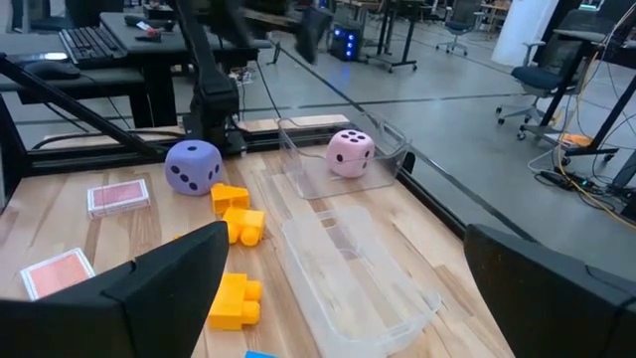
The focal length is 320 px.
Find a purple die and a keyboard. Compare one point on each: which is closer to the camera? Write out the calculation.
Purple die: at (193, 158), depth ≈ 57.7 cm
Keyboard: at (95, 53), depth ≈ 99.0 cm
Depths: 57.7 < 99.0
Closer: purple die
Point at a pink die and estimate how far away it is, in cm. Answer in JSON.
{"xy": [352, 145], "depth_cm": 67.9}
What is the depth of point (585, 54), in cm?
287.2
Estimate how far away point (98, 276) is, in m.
0.067
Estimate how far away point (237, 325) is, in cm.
39.4
